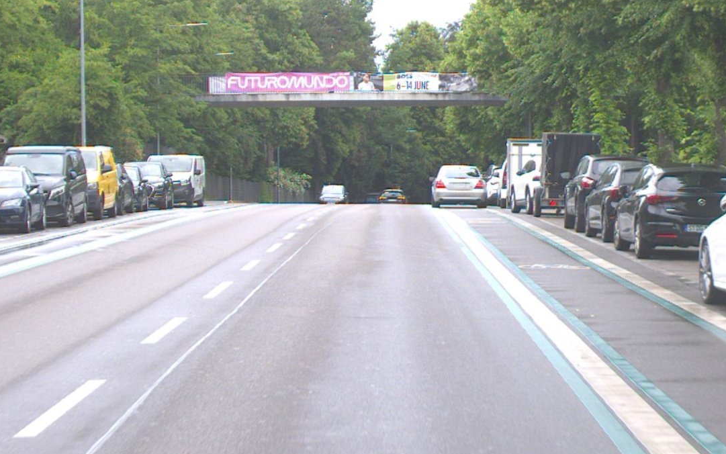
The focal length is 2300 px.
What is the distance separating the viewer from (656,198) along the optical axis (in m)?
34.2

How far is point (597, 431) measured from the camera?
12535mm

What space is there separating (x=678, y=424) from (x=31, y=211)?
37645 mm

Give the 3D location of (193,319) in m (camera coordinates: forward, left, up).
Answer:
(20.39, 1.50, -0.81)

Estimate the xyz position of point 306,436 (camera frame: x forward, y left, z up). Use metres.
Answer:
(12.08, 0.29, -1.09)

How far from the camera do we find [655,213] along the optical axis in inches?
1392

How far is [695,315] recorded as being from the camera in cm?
2108

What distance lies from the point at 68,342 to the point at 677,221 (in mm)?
17634

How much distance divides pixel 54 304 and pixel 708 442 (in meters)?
11.9

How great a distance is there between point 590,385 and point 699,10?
35.1 metres

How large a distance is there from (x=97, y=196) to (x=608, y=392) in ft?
136

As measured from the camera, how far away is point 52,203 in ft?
164

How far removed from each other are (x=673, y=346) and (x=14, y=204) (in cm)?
3262

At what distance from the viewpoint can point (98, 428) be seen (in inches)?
483

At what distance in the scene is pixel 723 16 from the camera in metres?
48.5

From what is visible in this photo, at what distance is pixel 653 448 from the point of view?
11.6 meters

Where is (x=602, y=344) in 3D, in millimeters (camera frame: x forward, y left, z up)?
(17864, -1862, -911)

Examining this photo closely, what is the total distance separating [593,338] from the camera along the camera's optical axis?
18439 millimetres
